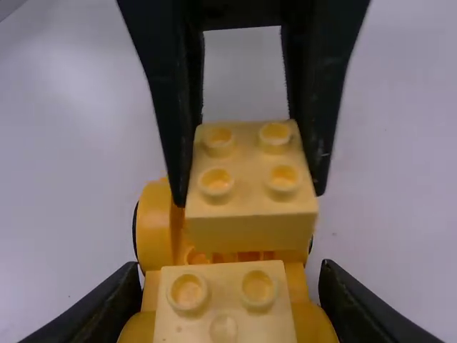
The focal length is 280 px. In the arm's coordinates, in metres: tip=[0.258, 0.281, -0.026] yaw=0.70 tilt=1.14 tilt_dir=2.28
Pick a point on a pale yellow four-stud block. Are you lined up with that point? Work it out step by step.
Pale yellow four-stud block: pixel (253, 179)
Going straight down, the gripper lands at: (231, 277)
Gap right in the image ≈ 0.006 m
Gap up in the image ≈ 0.013 m
Image right, in the arm's axes = (cos(yaw), sin(yaw)) = (cos(0.70), sin(0.70)) = (0.765, 0.644)
Image up, in the arm's axes = (-sin(yaw), cos(yaw)) = (-0.644, 0.765)
Move = gap right × image right + gap up × image up = 0.006 × (0.765, 0.644) + 0.013 × (-0.644, 0.765) = (-0.004, 0.014) m
Target = tip + move = (0.258, 0.281) + (-0.004, 0.014) = (0.254, 0.295) m
Distance to move = √((-0.004)² + 0.014²) = 0.015 m
Lined up (within 0.02 m)? 0.015 < 0.02, so yes
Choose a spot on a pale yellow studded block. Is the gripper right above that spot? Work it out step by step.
Pale yellow studded block: pixel (224, 307)
Going straight down, the gripper lands at: (231, 277)
Gap right in the image ≈ -0.001 m
Gap up in the image ≈ -0.016 m
Image right, in the arm's axes = (cos(yaw), sin(yaw)) = (cos(0.70), sin(0.70)) = (0.765, 0.644)
Image up, in the arm's axes = (-sin(yaw), cos(yaw)) = (-0.644, 0.765)
Move = gap right × image right + gap up × image up = -0.001 × (0.765, 0.644) + (-0.016) × (-0.644, 0.765) = (0.010, -0.013) m
Target = tip + move = (0.258, 0.281) + (0.010, -0.013) = (0.268, 0.268) m
Distance to move = √(0.010² + (-0.013)²) = 0.016 m
Lined up (within 0.02 m)? 0.016 < 0.02, so yes
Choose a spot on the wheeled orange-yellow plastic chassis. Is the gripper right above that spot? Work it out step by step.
Wheeled orange-yellow plastic chassis: pixel (297, 284)
Going straight down, the gripper lands at: (231, 277)
Gap right in the image ≈ 0.020 m
Gap up in the image ≈ -0.006 m
Image right, in the arm's axes = (cos(yaw), sin(yaw)) = (cos(0.70), sin(0.70)) = (0.765, 0.644)
Image up, in the arm's axes = (-sin(yaw), cos(yaw)) = (-0.644, 0.765)
Move = gap right × image right + gap up × image up = 0.020 × (0.765, 0.644) + (-0.006) × (-0.644, 0.765) = (0.019, 0.008) m
Target = tip + move = (0.258, 0.281) + (0.019, 0.008) = (0.277, 0.289) m
Distance to move = √(0.019² + 0.008²) = 0.021 m
Lined up (within 0.02 m)? 0.021 ≥ 0.02, so no
